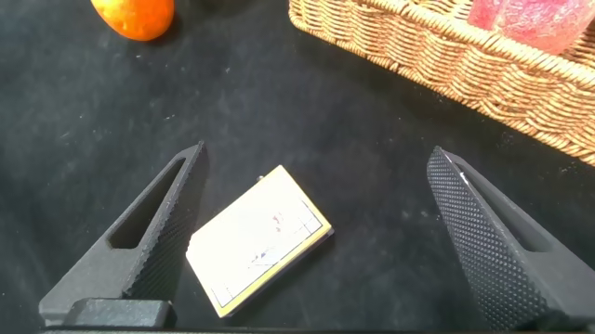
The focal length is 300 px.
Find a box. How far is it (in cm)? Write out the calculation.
Location: (260, 236)
Opposite edges: (200, 283), (307, 197)
Size in pixels = sqrt((307 - 200)**2 + (283 - 197)**2) = 137 px
Physical size ~ 9.7 cm
Distance from the camera = focal length * physical size / size in pixels = 300 * 9.7 / 137 = 21.2 cm
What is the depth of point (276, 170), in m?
0.231
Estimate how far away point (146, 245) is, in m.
0.079
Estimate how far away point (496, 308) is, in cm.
8.6
